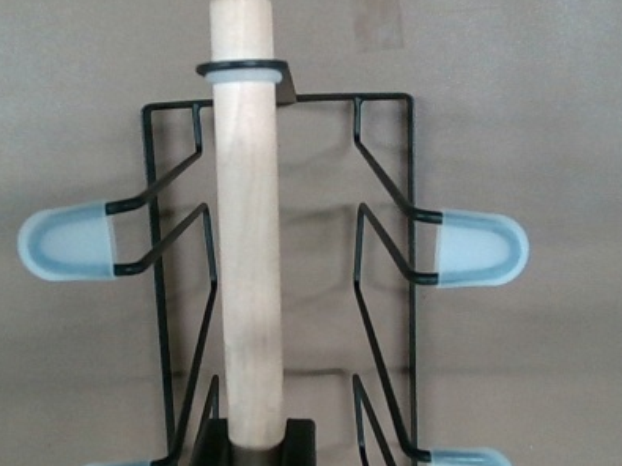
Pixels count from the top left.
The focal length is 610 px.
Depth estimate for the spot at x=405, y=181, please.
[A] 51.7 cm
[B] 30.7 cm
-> B
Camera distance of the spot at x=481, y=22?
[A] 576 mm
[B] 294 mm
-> B
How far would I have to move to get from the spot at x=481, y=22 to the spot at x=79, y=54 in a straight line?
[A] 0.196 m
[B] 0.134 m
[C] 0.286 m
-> A
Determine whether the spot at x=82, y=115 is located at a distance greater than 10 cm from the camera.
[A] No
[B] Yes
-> B
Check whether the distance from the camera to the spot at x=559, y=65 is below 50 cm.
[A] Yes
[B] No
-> A
